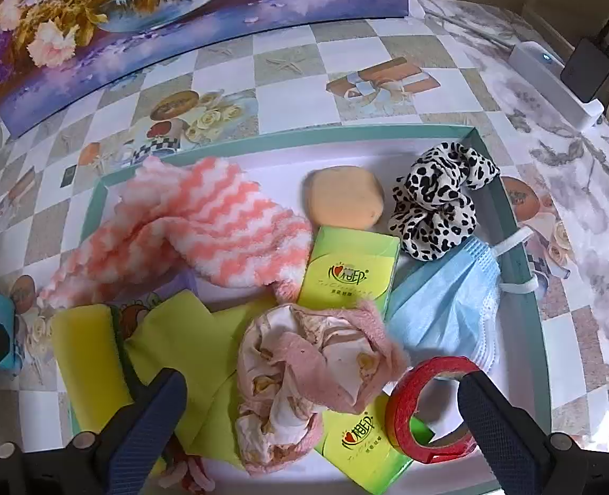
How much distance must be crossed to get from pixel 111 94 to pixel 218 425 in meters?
0.386

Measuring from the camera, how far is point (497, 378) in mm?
162

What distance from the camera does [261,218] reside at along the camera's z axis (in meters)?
0.205

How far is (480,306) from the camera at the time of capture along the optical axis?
0.168 m

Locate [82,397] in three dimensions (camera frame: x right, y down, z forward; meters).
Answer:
(-0.111, 0.070, 0.120)

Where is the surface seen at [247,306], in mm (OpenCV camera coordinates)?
(-32, 33, 179)

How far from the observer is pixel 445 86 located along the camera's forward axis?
10.17 inches

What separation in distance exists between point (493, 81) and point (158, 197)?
0.320 m

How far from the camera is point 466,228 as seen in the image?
166 mm

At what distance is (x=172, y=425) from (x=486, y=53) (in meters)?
0.420

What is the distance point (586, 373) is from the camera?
0.498ft

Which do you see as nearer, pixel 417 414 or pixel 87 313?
pixel 87 313

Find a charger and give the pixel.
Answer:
(590, 69)

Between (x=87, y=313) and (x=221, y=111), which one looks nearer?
(x=87, y=313)

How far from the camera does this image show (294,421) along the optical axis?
12.3 centimetres

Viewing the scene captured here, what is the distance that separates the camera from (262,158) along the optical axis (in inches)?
9.08

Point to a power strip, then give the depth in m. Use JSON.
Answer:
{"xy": [555, 85], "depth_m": 0.231}

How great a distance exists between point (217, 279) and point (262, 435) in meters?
0.083

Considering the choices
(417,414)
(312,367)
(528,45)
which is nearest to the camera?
(312,367)
